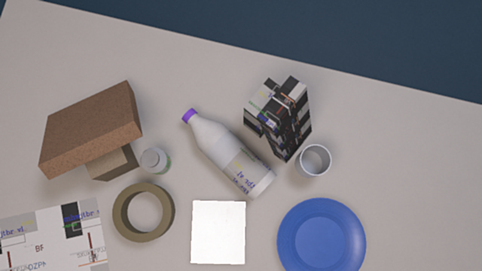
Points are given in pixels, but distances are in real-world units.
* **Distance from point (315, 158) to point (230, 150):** 17.6 cm
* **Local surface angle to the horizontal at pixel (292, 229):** 23 degrees
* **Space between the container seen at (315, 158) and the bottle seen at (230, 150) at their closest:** 4.1 cm
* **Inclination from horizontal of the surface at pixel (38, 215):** 0 degrees
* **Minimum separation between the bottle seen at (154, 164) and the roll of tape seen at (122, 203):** 1.9 cm
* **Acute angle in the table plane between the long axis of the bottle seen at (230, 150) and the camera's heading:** 46 degrees
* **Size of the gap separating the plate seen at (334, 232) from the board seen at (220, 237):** 5.8 cm
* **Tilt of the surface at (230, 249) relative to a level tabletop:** 1 degree
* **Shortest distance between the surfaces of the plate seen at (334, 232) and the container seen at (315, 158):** 3.9 cm
